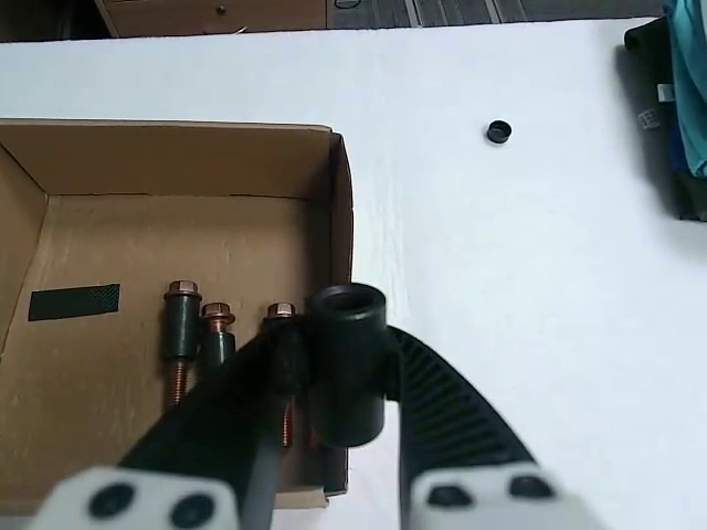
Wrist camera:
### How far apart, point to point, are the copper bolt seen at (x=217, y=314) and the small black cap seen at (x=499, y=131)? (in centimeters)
22 centimeters

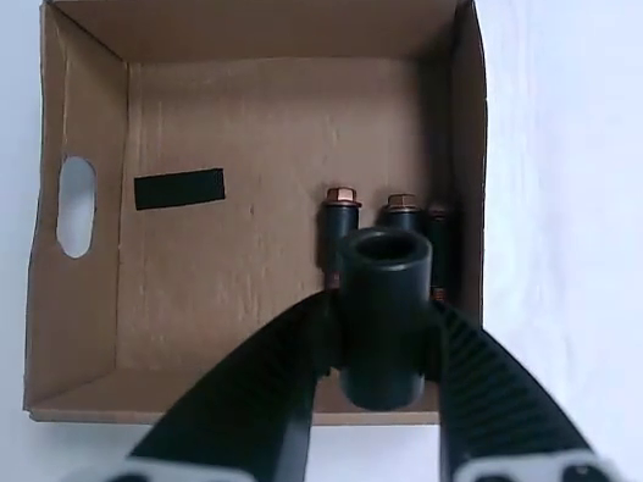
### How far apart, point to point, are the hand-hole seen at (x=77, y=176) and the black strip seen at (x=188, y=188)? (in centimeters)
6 centimeters

